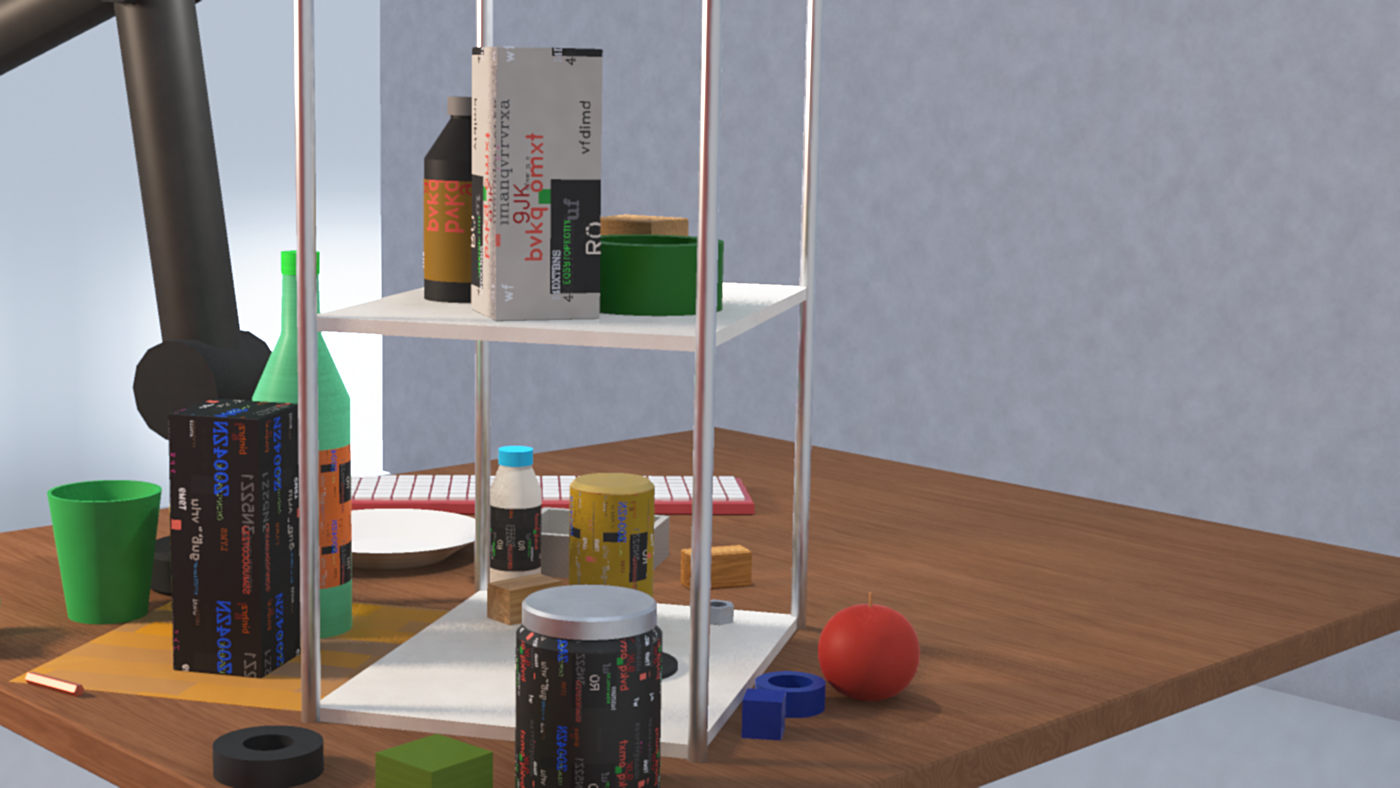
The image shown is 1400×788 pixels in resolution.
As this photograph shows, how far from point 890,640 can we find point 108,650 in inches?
23.53

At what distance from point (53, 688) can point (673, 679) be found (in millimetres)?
441

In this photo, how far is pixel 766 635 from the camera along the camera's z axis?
157.7 cm

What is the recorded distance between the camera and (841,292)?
5.51 m

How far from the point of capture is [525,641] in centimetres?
120.5

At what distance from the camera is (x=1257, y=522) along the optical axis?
4.68 m

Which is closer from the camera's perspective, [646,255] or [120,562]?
[646,255]

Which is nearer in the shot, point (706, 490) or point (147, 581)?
point (706, 490)

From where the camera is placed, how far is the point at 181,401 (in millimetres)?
1671

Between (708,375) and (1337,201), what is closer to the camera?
(708,375)

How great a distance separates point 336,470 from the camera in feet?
5.14

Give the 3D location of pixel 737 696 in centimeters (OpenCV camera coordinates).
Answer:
(2.7, 21.5, 142.6)

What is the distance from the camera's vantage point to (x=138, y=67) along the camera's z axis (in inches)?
65.29

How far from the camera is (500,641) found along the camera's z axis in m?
1.55

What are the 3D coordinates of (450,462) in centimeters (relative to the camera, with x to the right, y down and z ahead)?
(-84.4, 23.2, 679.9)

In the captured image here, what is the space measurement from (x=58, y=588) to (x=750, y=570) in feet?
1.95

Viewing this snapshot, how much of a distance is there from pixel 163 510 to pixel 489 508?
0.50 m
